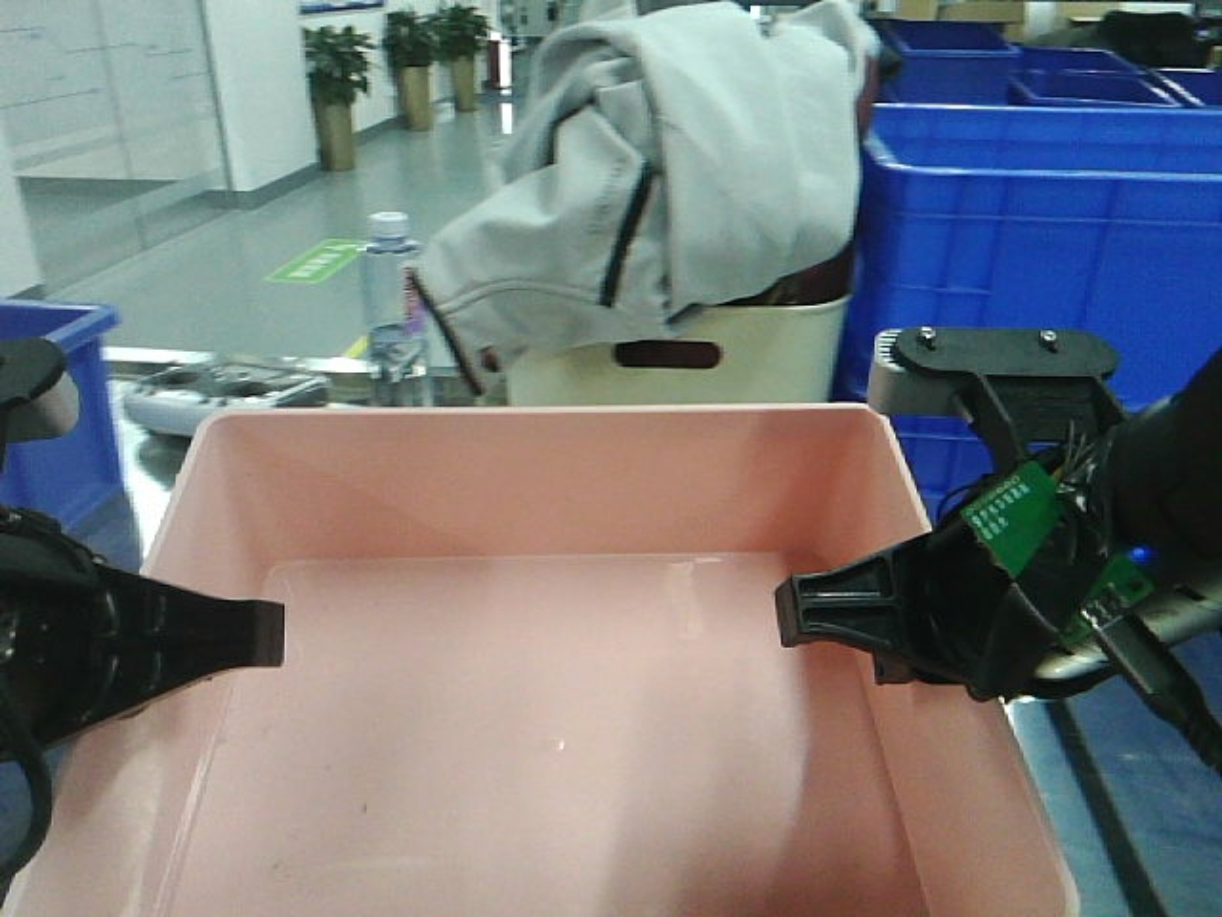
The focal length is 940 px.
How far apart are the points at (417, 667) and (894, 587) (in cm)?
23.8
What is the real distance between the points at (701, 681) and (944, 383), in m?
0.196
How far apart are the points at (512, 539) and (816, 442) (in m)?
0.165
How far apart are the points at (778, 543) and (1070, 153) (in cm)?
58.8
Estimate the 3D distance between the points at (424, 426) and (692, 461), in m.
0.131
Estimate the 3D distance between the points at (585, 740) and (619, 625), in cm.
6.7
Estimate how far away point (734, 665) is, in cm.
45.7
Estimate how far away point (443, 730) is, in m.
0.429
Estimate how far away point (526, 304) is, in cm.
56.1
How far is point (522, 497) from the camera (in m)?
0.479
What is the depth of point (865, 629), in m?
0.314
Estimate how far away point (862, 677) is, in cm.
45.4
